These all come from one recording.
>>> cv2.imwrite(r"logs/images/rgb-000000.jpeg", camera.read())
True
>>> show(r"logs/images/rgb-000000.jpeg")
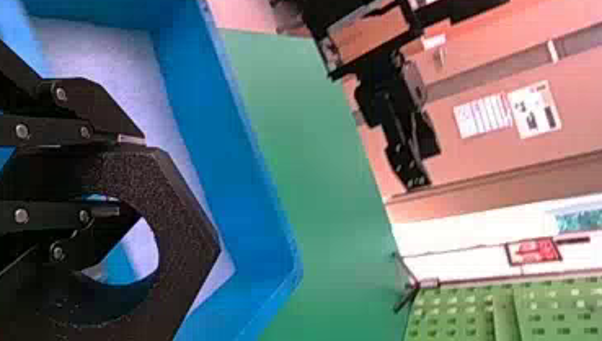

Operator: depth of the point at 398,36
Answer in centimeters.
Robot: 34.6
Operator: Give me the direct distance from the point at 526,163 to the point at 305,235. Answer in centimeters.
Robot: 215.2
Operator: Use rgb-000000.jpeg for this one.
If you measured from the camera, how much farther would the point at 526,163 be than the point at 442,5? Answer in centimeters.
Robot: 197.2
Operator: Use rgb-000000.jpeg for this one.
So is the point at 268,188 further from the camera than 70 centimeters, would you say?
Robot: No.
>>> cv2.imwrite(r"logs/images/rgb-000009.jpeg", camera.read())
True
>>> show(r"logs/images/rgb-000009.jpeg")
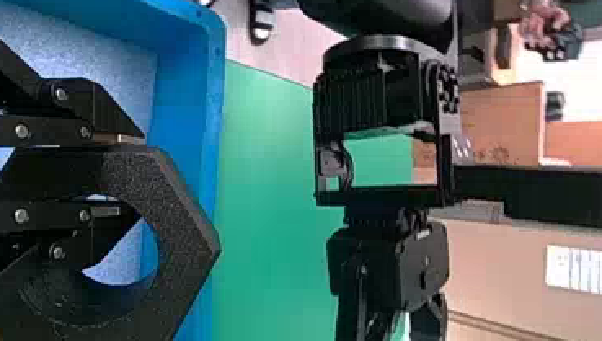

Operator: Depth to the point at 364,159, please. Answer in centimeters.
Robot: 76.3
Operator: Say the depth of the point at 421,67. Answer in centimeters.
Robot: 22.3
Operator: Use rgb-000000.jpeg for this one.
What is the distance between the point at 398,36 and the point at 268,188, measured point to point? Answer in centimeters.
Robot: 21.8
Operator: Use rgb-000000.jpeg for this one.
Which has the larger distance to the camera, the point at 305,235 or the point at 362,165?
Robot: point at 362,165
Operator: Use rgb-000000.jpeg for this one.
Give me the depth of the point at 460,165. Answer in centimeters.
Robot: 242.6
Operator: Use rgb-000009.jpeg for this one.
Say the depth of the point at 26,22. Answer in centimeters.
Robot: 27.8
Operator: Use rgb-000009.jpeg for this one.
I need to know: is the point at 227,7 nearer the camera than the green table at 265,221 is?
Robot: No.
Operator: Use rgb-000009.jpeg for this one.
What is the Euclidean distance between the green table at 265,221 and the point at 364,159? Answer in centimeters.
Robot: 31.9
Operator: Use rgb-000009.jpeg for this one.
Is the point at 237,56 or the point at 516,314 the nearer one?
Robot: point at 237,56
